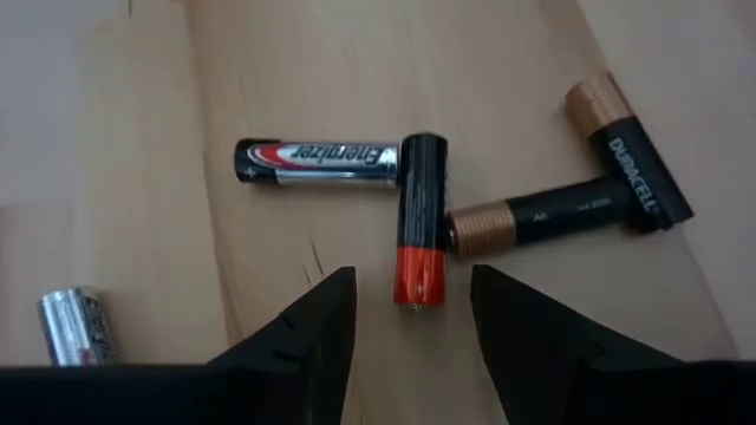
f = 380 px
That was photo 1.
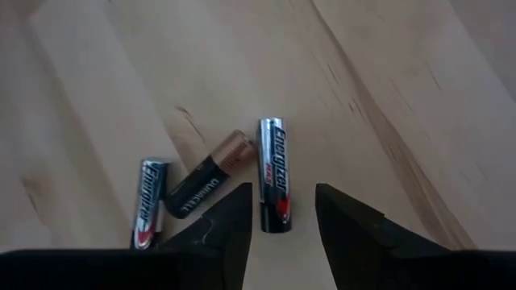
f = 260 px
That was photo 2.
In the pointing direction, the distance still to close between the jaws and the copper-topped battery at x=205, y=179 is 1 cm.
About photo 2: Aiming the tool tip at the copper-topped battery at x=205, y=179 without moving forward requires 4 cm to the left and 0 cm up.
